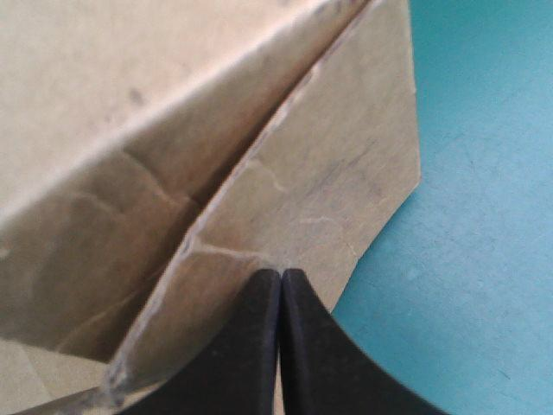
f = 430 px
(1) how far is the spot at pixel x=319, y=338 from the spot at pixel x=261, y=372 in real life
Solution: Just about 0.6 in.
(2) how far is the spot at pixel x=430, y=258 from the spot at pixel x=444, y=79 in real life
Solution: Just about 4.4 in.
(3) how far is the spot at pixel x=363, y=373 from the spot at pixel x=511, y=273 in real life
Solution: Just about 8.0 in.
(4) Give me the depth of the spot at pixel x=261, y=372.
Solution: Roughly 2.8 in.
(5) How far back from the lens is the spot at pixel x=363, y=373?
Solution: Its depth is about 2.8 in.
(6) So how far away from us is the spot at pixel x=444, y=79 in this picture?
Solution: About 10.7 in.
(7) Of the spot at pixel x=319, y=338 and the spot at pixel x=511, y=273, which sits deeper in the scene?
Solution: The spot at pixel x=511, y=273.
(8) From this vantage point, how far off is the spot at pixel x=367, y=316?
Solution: Close to 9.9 in.
